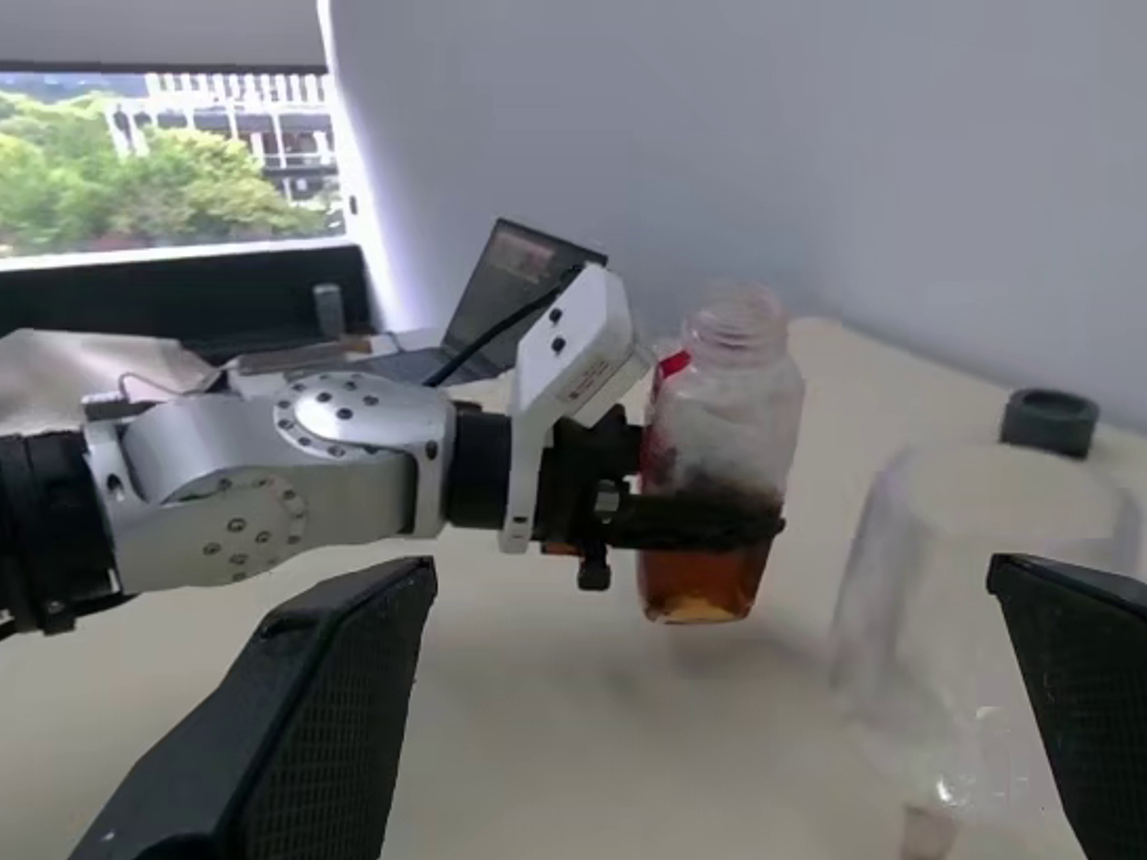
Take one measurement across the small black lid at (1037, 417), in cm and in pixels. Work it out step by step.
Physical span ≈ 6.2 cm
Endpoints: (1007, 411), (1093, 430)
Span in pixels = √((1093 − 1007)² + (430 − 411)²) = 88 px
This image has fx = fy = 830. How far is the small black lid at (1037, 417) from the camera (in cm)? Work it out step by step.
Depth = focal length × physical span ÷ span in pixels = 830 × 6.2 ÷ 88 = 58.5 cm
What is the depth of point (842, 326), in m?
0.90
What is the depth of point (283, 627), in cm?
7.6
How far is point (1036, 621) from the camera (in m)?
0.10
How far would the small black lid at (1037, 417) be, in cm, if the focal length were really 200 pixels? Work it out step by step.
Depth = focal length × physical span ÷ span in pixels = 200 × 6.2 ÷ 88 = 14.1 cm
